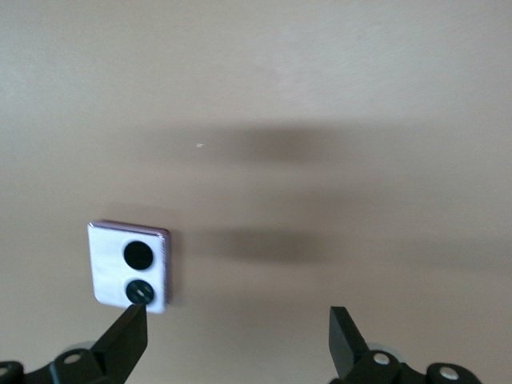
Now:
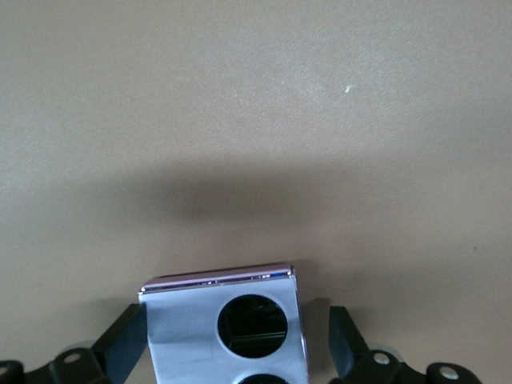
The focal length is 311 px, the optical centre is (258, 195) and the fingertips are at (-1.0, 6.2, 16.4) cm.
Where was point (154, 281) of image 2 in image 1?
[99, 221]
